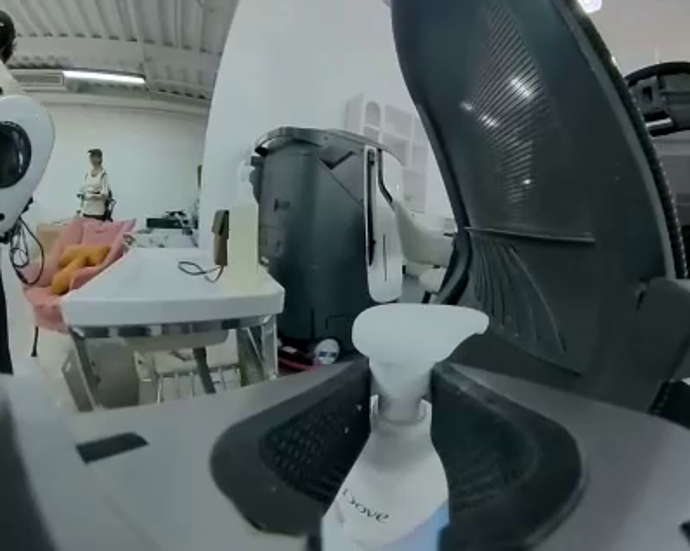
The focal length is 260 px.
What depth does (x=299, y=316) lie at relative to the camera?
1.143 metres

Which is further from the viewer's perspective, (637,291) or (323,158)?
(323,158)

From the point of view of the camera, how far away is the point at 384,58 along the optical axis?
92.13 inches

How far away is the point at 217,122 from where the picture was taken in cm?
122.3

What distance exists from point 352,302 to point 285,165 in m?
0.672

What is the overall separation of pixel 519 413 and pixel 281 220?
1.142 m

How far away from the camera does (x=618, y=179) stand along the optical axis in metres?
0.075

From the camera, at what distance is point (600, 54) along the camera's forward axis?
2.23 inches

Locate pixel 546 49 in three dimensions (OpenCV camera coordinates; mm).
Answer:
(98, -114, 78)

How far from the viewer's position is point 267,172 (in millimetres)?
1206

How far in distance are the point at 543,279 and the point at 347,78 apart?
269.5 cm

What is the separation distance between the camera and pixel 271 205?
3.805 ft

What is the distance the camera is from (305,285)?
1.106m

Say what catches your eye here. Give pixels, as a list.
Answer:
- bottle (387, 512)

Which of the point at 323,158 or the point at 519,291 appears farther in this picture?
the point at 323,158

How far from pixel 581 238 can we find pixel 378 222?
110.4 cm

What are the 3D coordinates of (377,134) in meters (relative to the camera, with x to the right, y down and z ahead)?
(0.275, -1.369, 2.324)

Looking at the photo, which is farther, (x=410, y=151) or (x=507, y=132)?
(x=410, y=151)
